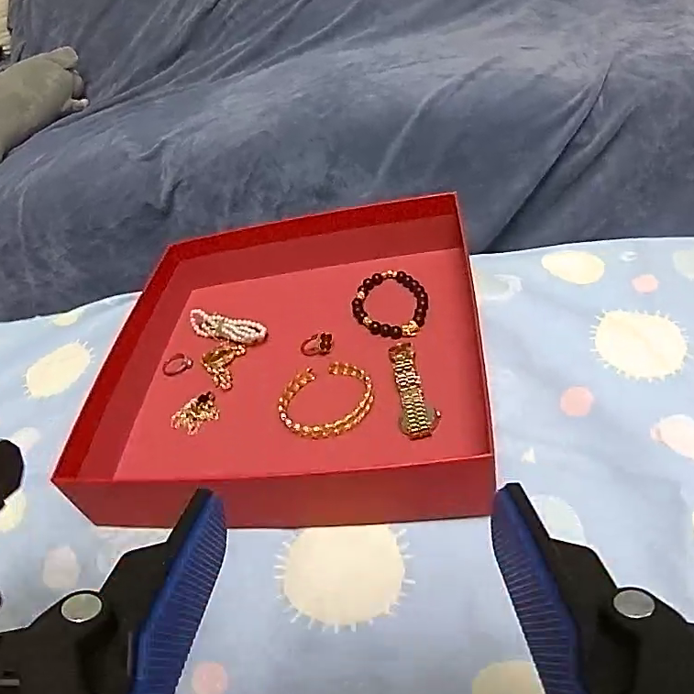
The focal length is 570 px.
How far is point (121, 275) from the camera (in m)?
0.955
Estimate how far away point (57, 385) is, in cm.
41.8
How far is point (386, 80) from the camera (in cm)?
80.1
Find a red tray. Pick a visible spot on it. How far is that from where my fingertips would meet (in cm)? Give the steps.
Where the fingertips would meet: at (360, 501), depth ≈ 12.9 cm
Red tray: at (123, 432), depth ≈ 35.5 cm
Forward = object depth - fingertip depth = 35.5 - 12.9 = 22.6 cm
Right of the fingertips ≈ -15.8 cm
Down from the fingertips ≈ 2.1 cm
Distance = √(forward² + right² + down²) = √(22.6² + (-15.8)² + 2.1²) = 27.7 cm
